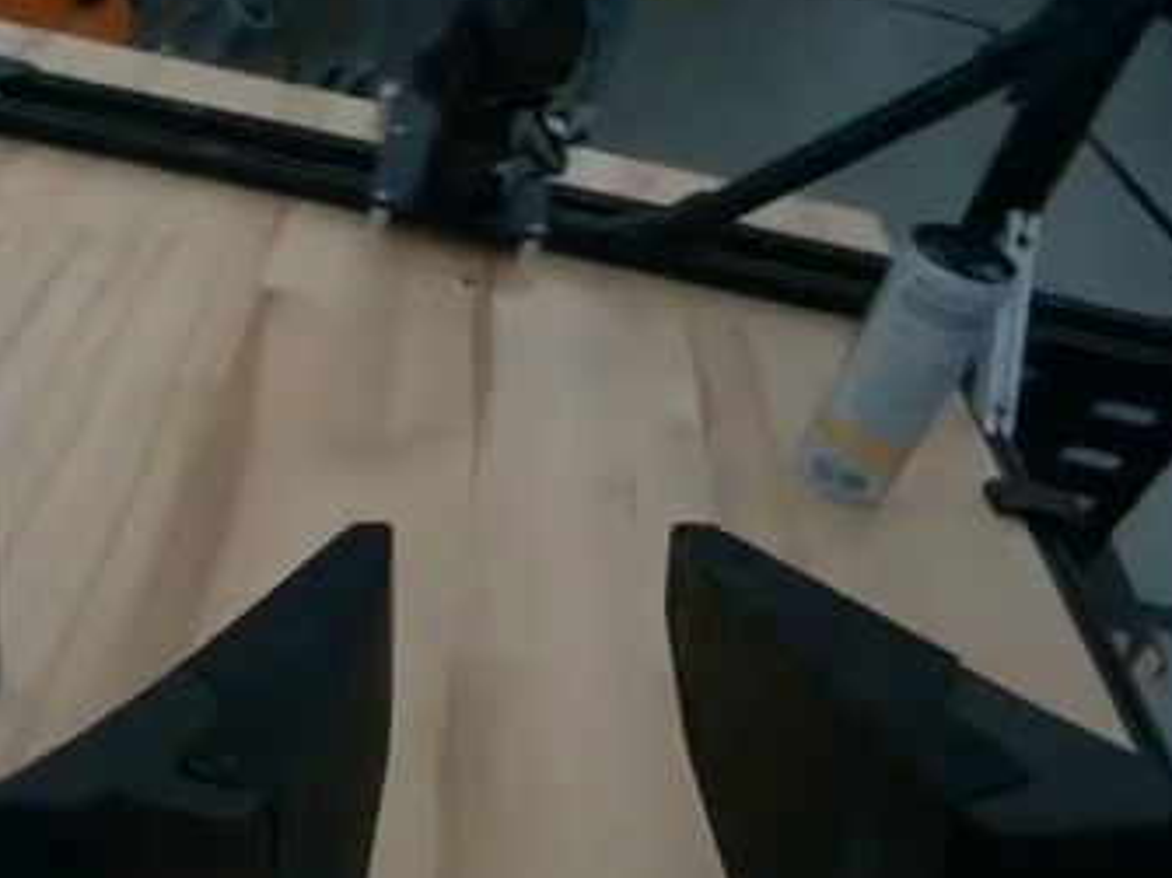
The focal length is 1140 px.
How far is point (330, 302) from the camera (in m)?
0.705
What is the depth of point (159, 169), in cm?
78.9
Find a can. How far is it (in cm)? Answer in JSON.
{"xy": [942, 292], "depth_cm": 56.7}
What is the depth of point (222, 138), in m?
0.819
